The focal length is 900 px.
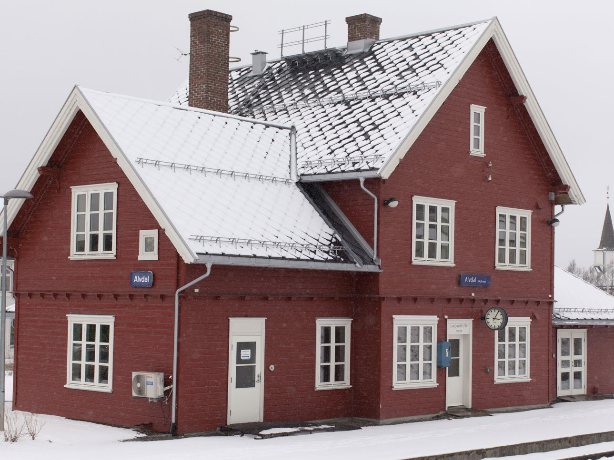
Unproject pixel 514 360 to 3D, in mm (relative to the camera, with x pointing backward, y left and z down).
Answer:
(-22959, -5310, 3357)

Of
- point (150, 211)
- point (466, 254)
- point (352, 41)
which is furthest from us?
point (352, 41)

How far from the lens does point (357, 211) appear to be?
20.1 meters

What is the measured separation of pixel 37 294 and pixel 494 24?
12.5m

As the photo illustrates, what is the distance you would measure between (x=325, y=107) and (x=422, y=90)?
9.88 feet

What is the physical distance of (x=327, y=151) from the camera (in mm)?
21099

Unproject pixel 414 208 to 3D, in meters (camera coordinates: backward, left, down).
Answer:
(-20.30, -2.43, -0.49)

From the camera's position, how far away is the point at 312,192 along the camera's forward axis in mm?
21082

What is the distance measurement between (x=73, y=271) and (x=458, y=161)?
9237mm

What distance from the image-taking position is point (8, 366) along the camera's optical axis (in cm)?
3595

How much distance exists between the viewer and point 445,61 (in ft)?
71.5

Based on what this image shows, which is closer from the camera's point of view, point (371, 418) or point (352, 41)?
point (371, 418)

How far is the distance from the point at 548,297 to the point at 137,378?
11717 mm

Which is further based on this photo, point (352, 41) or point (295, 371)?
point (352, 41)

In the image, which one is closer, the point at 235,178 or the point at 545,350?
the point at 235,178

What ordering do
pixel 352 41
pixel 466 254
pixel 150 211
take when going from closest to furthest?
1. pixel 150 211
2. pixel 466 254
3. pixel 352 41

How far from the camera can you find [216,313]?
58.0ft

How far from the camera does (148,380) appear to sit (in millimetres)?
17145

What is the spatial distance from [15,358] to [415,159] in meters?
10.2

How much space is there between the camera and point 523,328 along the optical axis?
2332 cm

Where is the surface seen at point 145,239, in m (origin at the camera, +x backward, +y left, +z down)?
(-18.00, 3.20, 0.19)

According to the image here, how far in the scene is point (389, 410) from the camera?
1970cm

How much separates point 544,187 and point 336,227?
6994mm
